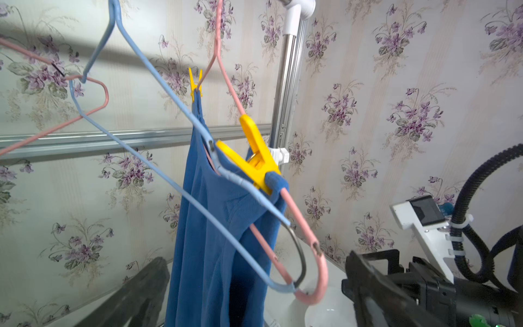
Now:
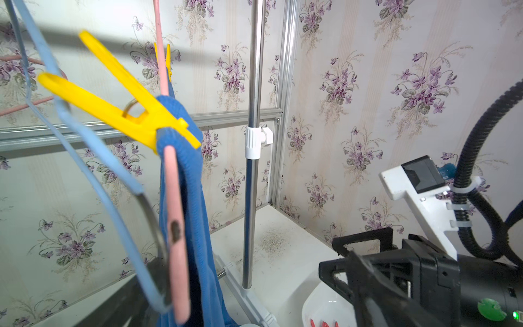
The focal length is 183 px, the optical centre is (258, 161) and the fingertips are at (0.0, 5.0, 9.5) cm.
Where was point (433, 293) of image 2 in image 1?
[435, 309]
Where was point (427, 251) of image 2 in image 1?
[431, 275]
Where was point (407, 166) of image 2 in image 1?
[414, 203]
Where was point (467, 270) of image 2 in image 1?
[461, 292]
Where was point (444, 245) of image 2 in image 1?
[443, 270]
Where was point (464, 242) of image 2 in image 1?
[459, 267]
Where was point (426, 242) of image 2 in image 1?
[428, 265]
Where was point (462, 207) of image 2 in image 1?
[458, 239]
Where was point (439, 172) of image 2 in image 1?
[440, 210]
